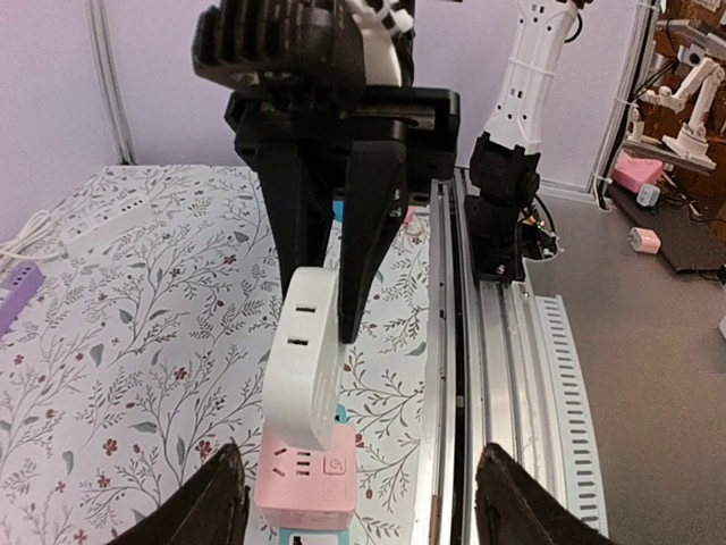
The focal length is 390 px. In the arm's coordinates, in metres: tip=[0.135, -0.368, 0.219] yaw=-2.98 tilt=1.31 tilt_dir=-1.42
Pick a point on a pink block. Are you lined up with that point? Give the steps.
Pink block: at (306, 491)
Going straight down, the gripper lands: below the image
Error right in the image ≈ -0.025 m
Error up in the image ≈ 0.030 m
Image right, in the arm's axes = (cos(yaw), sin(yaw)) = (cos(-2.98), sin(-2.98)) = (-0.987, -0.161)
Image up, in the arm's axes = (-sin(yaw), cos(yaw)) = (0.161, -0.987)
Move = error right * image right + error up * image up = -0.025 * (-0.987, -0.161) + 0.030 * (0.161, -0.987) = (0.030, -0.026) m
Target = tip + move = (0.135, -0.368) + (0.030, -0.026) = (0.165, -0.394) m
Length of the move = sqrt(0.030^2 + (-0.026)^2) = 0.040 m
Lined up (within 0.02 m)? 0.040 >= 0.02, so no
